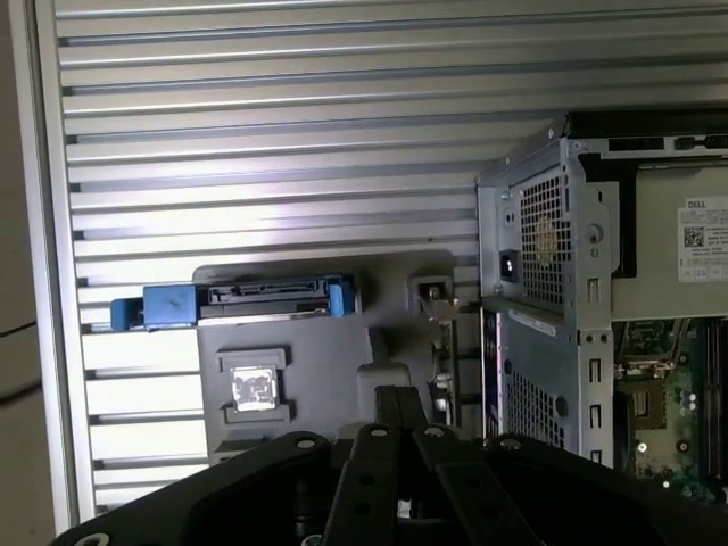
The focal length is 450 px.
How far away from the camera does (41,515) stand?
120.5cm

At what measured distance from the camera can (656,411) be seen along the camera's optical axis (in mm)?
373

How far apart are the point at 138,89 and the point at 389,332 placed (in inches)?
11.44

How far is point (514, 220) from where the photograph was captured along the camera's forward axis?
32.5 cm

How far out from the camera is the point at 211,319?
0.738 ft

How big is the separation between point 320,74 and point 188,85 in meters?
0.110

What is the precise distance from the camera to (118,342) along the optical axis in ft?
1.245

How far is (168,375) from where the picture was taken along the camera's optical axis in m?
0.381

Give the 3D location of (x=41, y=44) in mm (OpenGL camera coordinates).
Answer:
(-266, 192, -366)

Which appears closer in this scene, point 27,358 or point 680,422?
point 680,422

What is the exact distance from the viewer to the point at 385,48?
0.370 m

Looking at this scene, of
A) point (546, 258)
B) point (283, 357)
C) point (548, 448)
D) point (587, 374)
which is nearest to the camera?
point (548, 448)

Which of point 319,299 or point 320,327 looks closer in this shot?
point 319,299

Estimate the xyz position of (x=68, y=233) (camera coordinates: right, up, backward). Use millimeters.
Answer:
(-249, 37, -374)

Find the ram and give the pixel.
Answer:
[440,342]

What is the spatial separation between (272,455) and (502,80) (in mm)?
365

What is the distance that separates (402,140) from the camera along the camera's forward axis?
37.4 centimetres

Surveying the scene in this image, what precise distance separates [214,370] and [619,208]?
0.311 metres
